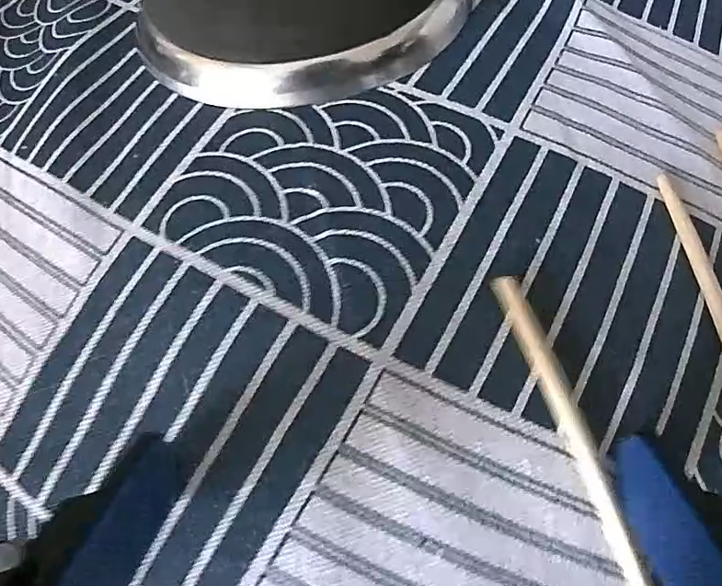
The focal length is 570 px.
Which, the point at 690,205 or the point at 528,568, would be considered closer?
the point at 528,568

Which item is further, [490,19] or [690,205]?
[490,19]

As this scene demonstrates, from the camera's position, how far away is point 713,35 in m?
0.163

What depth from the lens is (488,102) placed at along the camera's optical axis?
152 mm

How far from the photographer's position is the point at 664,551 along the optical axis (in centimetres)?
8.3

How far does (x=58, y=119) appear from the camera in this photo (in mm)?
161

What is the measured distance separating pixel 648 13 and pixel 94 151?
7.64 inches

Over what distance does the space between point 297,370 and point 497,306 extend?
48mm

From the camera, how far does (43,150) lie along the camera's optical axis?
15.6cm

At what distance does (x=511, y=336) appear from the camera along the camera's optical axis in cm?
12.5

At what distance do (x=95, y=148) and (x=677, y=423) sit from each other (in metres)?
0.175

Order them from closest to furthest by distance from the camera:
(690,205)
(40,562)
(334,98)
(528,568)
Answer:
(40,562) → (528,568) → (690,205) → (334,98)

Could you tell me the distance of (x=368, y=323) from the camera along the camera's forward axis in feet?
0.420

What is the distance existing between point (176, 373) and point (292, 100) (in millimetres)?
82

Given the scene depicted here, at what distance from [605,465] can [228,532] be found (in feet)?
0.271

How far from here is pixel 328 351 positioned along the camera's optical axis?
12.6 centimetres

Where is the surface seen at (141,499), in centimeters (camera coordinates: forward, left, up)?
(9.4, 4.1, -3.8)

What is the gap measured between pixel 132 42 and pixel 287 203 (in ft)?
0.314

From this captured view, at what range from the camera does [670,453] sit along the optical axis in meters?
0.110

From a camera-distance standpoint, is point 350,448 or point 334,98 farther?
point 334,98

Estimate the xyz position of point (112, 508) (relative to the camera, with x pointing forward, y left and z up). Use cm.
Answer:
(8.3, 4.2, -3.6)

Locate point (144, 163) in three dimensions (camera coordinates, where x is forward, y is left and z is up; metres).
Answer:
(0.151, 0.062, 0.037)

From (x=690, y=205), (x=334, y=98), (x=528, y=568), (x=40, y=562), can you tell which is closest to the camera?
(x=40, y=562)
